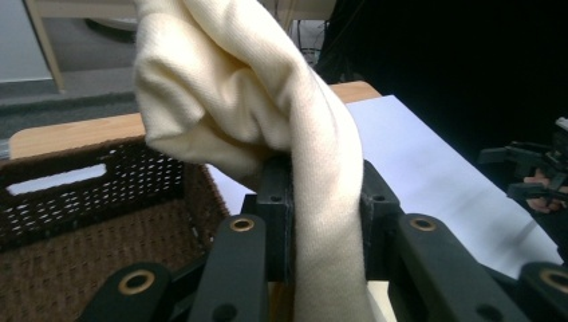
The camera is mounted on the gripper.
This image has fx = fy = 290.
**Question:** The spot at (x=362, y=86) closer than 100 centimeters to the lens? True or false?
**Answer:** true

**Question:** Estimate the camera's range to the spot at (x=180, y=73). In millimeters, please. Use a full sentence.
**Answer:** The distance from the camera to the spot at (x=180, y=73) is 84 millimeters.

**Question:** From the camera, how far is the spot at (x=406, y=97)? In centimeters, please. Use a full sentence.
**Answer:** The spot at (x=406, y=97) appears at a camera distance of 141.4 centimeters.

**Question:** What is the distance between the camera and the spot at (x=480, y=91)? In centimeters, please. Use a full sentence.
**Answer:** The range from the camera to the spot at (x=480, y=91) is 111.4 centimeters.

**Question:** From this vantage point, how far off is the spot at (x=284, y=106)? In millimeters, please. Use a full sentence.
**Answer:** From the lens, the spot at (x=284, y=106) is about 86 millimeters away.

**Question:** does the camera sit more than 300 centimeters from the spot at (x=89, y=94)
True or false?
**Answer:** false

